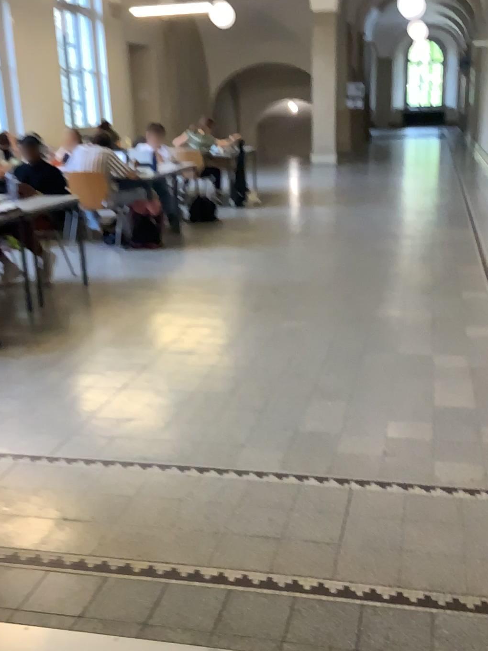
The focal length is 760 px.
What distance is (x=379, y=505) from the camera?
2.83 metres

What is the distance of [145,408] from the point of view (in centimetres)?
380

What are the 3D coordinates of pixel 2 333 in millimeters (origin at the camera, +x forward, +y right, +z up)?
(4914, -1539, -50)

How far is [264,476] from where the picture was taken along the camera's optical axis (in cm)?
308

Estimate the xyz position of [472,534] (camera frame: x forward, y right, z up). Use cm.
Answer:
(259, 78, -72)

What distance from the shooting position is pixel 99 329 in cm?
496

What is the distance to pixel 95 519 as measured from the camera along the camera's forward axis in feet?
9.15

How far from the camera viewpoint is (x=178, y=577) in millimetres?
2424

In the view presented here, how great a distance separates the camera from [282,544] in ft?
8.50

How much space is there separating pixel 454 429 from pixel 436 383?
55cm

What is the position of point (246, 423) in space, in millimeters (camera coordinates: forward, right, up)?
(3598, 11, -460)

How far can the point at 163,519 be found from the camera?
109 inches

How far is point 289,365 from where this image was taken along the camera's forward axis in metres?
4.28

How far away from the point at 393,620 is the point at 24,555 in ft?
4.03
